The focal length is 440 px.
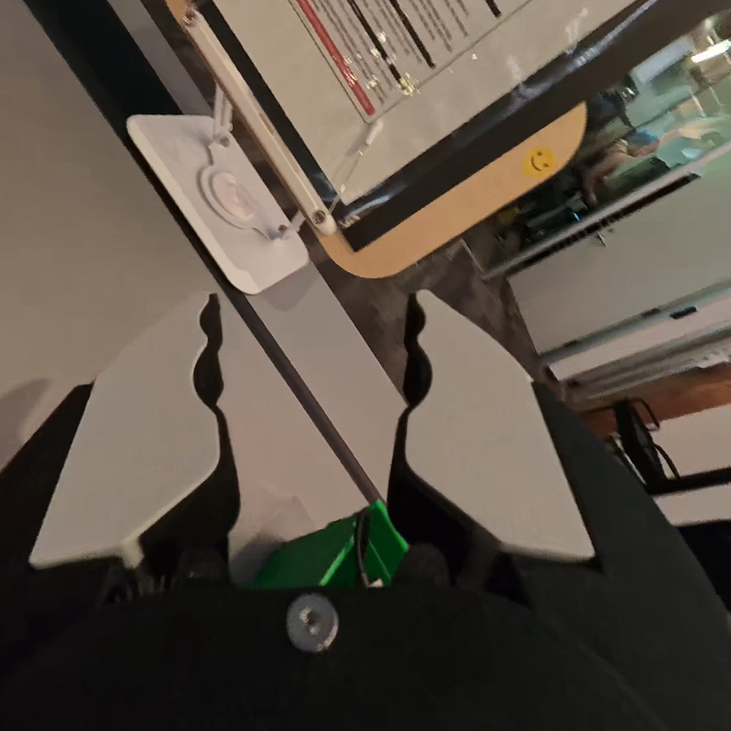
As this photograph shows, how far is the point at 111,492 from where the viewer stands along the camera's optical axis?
0.222ft

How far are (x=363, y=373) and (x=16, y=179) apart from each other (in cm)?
41.6

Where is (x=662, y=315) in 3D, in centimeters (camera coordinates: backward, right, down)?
(-365.9, 227.4, -42.3)

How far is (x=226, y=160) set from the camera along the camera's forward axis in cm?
50.0

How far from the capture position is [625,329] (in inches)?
150.35

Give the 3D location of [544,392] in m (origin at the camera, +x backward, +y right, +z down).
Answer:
(-0.095, 0.035, 0.005)

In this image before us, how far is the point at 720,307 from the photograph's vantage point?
354.8 centimetres

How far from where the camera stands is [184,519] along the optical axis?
0.067 m

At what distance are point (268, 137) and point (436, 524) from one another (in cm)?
35.3

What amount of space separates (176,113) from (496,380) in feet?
1.784

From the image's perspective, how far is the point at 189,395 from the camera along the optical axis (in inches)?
3.37

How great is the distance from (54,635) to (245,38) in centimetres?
41.8

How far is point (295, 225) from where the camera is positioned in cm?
46.3

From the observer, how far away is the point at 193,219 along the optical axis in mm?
427

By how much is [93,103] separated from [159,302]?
0.220 meters

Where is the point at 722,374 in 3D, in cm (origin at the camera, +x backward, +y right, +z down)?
(-254.2, 184.5, 1.8)

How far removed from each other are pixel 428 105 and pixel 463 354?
1.048 feet

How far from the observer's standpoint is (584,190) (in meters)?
4.282
